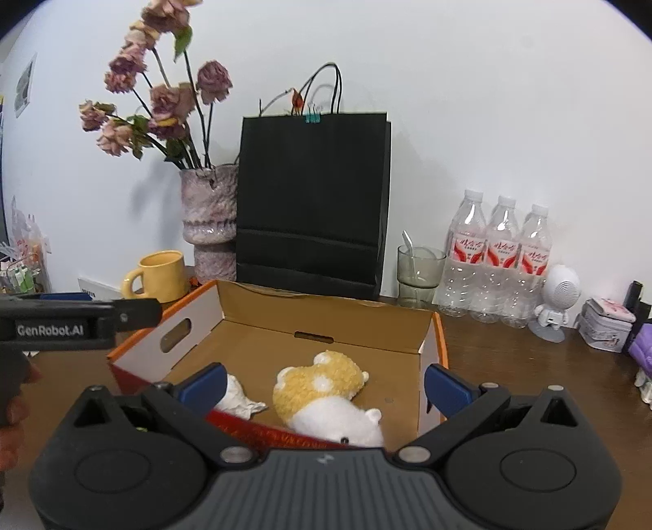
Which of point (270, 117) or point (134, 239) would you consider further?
point (134, 239)

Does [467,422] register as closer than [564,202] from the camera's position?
Yes

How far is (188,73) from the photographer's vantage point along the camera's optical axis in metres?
0.34

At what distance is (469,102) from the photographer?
407 mm

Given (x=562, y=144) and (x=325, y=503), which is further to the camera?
(x=562, y=144)

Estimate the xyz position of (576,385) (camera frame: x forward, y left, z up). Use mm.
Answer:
(326, -377, -141)

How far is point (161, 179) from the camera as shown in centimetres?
67.0

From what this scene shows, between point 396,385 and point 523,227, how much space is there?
1.170 ft

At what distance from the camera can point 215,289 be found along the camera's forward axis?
1.466 feet

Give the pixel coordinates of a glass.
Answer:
[419,271]

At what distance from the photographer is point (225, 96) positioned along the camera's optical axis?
0.40 m

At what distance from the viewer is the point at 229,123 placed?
55.5cm

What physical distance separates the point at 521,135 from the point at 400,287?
0.36 metres

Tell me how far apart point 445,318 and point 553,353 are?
215 millimetres

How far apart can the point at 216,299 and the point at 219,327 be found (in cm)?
4.4

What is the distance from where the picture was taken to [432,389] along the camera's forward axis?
12.6cm

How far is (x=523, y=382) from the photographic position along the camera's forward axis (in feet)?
1.15

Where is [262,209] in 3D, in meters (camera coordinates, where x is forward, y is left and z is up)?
(0.491, 0.110, 0.141)
